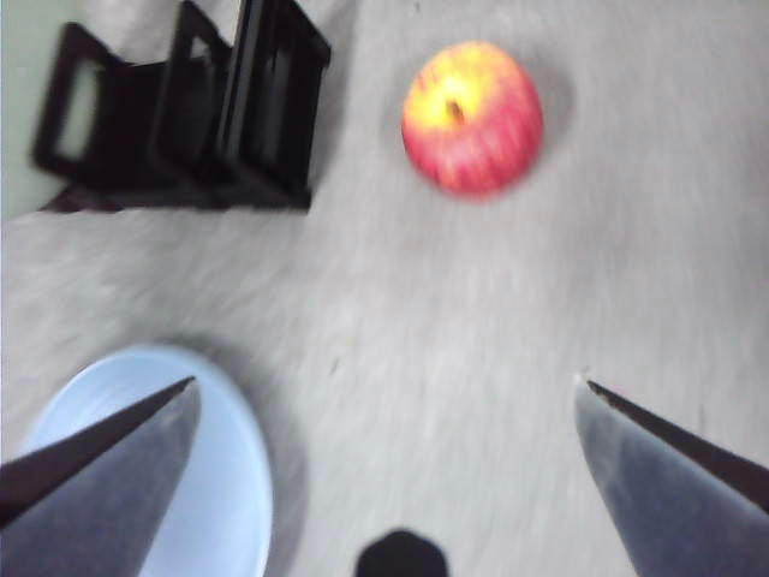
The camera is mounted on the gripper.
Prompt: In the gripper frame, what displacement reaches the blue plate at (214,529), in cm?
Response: left by 11.1 cm, down by 19.1 cm, forward by 14.6 cm

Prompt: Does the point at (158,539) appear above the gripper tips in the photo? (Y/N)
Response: N

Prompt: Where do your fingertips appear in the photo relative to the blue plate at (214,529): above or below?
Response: above

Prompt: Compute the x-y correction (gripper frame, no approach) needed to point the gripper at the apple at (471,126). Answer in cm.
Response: right by 3.9 cm, up by 4.9 cm

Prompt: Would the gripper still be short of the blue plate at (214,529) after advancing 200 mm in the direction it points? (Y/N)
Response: N

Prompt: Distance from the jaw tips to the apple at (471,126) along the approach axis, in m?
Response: approximately 0.164 m

